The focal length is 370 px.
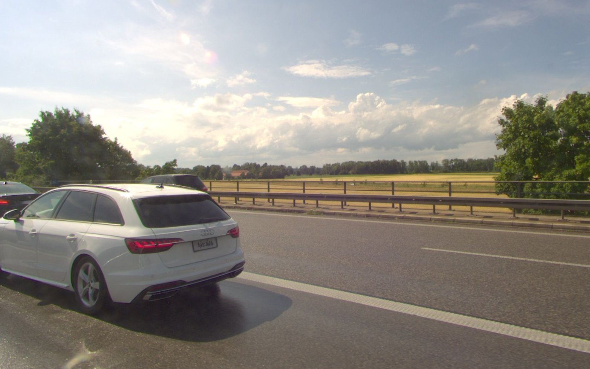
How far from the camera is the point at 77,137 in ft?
134

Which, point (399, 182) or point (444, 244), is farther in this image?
point (399, 182)

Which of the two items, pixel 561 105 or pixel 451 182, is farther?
pixel 561 105

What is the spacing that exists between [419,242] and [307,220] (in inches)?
195

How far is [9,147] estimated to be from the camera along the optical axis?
57105 mm

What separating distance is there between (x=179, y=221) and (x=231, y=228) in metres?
0.63

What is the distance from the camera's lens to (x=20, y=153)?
4947cm

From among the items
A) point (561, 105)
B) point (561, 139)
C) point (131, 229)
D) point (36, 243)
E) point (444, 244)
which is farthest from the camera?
point (561, 139)

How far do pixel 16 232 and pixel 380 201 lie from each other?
11690 millimetres

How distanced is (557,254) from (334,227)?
586cm

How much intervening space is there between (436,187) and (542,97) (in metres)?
8.57

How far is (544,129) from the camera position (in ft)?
55.4

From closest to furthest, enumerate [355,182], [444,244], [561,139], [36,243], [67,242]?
[67,242]
[36,243]
[444,244]
[355,182]
[561,139]

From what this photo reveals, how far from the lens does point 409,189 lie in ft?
49.2

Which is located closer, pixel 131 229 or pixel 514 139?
pixel 131 229

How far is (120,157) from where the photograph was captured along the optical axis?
4595 centimetres

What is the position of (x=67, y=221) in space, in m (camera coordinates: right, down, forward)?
(-2.80, 0.43, 4.75)

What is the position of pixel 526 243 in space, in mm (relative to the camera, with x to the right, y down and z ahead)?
(5186, 1278, 8087)

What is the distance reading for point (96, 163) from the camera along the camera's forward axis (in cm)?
4200

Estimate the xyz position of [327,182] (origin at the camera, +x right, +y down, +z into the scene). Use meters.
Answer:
(1.57, -0.09, 17.48)

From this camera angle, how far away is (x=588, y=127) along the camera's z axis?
14.9 meters

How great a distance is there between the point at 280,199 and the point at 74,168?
32.6 m

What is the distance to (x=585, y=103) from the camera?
1602cm
